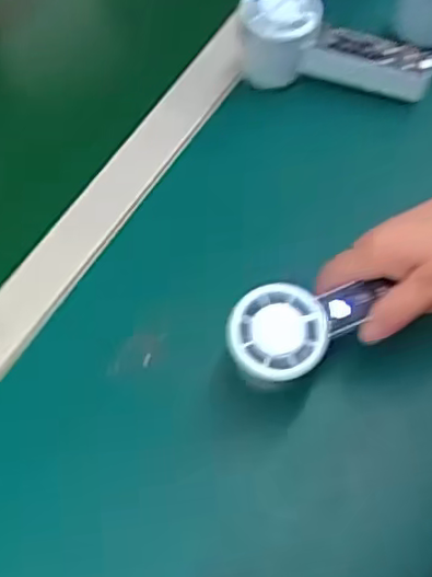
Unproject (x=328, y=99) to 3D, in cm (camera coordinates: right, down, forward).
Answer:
(9.3, -15.6, 61.3)

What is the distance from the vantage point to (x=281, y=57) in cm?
60.0

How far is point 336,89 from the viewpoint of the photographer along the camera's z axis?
2.013ft

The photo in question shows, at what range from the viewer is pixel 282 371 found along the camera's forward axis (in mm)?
426

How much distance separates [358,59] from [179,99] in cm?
14.7

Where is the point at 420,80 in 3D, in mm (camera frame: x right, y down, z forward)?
(163, -165, 591)

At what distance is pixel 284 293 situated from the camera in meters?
0.440

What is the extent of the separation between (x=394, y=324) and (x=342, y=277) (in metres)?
0.045

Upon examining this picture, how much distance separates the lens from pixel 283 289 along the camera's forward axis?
440 millimetres

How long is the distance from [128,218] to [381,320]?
216 millimetres

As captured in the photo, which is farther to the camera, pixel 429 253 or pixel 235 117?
pixel 235 117

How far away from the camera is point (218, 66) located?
632 millimetres

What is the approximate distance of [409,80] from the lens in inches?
23.35

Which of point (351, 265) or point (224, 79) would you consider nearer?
point (351, 265)

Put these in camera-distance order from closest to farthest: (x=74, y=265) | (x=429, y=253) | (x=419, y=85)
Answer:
1. (x=429, y=253)
2. (x=74, y=265)
3. (x=419, y=85)

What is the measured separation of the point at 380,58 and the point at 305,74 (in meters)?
0.060

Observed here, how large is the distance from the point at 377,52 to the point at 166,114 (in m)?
0.176

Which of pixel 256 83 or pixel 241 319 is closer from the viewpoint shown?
pixel 241 319

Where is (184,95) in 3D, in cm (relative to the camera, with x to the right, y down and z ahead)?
(-2.7, -16.0, 61.9)

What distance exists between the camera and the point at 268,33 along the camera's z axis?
0.574 metres

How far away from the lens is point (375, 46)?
1.934 ft

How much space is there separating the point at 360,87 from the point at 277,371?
289 millimetres

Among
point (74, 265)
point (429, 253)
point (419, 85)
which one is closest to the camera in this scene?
point (429, 253)
